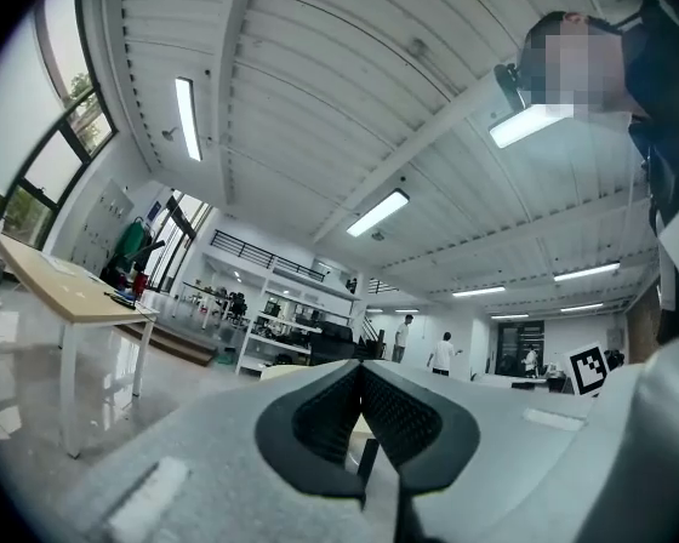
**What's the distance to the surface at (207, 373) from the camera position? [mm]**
Approx. 2017 mm

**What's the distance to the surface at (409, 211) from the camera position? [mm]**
Approx. 2444 mm

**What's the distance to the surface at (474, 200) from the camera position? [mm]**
Approx. 1845 mm

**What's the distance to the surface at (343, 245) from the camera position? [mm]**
Approx. 4029 mm

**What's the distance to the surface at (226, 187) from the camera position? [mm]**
Approx. 2785 mm

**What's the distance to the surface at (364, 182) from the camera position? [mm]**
Approx. 2124 mm

